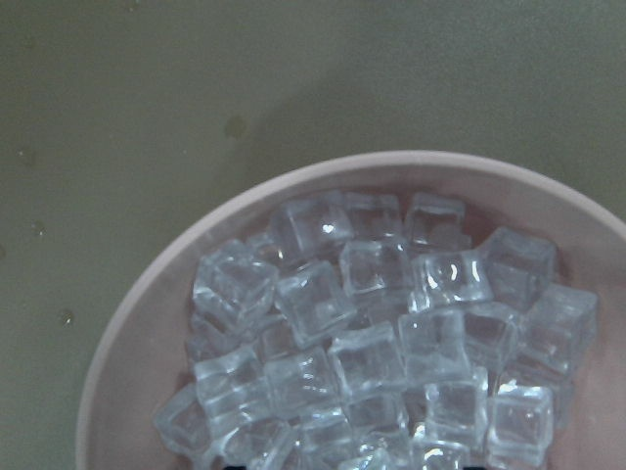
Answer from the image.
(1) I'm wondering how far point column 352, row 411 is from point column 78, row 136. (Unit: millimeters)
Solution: The 3D distance between point column 78, row 136 and point column 352, row 411 comes to 180 millimeters.
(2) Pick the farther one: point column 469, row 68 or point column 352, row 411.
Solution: Checking point column 469, row 68 against point column 352, row 411, the farther from the camera turns out to be point column 469, row 68.
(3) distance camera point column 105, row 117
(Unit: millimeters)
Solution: Point column 105, row 117 is at a depth of 219 millimeters.
